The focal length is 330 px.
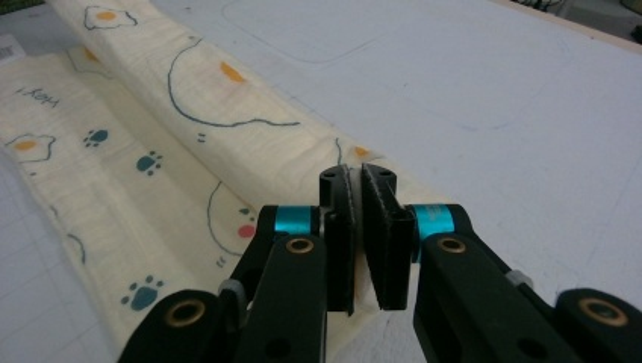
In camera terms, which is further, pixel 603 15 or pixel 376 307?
pixel 603 15

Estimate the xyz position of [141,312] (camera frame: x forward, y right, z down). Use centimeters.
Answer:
(13.9, -7.6, 5.6)

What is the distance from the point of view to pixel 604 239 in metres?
0.166

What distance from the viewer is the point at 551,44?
0.289 metres

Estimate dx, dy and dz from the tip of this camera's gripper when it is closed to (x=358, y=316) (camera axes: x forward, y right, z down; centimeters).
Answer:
(2.7, 0.7, 5.1)

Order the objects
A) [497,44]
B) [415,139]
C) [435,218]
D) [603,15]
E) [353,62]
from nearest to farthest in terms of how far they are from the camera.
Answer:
[435,218] < [415,139] < [353,62] < [497,44] < [603,15]

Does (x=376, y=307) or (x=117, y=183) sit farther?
(x=117, y=183)

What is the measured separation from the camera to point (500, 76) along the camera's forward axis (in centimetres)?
25.5

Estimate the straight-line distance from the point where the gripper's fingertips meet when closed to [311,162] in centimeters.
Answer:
1.8

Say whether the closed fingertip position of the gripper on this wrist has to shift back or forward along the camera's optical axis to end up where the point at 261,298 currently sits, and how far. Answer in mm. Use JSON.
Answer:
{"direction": "back", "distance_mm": 58}

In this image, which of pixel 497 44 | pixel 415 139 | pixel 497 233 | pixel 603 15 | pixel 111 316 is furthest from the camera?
pixel 603 15

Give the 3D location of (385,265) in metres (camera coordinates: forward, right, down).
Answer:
(0.076, 0.015, 0.019)

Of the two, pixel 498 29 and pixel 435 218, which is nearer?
pixel 435 218

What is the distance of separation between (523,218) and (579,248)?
1.09 inches

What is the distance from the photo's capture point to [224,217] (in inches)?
6.67

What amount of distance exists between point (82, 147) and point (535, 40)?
0.366 metres

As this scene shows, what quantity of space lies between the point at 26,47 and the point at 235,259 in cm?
27.2

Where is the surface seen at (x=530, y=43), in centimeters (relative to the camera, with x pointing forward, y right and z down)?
(28.9, 18.6, -12.2)

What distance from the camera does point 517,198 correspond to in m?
0.181

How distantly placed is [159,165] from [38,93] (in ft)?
0.409

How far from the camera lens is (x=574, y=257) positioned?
159mm

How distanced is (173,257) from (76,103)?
15.0 centimetres

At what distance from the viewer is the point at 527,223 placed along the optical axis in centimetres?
17.1

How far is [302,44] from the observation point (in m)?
0.278

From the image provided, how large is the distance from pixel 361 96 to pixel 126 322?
0.625 ft

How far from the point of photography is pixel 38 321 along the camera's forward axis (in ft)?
0.446

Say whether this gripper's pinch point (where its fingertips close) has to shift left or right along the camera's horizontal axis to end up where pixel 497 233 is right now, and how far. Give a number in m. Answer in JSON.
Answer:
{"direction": "right", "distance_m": 0.081}
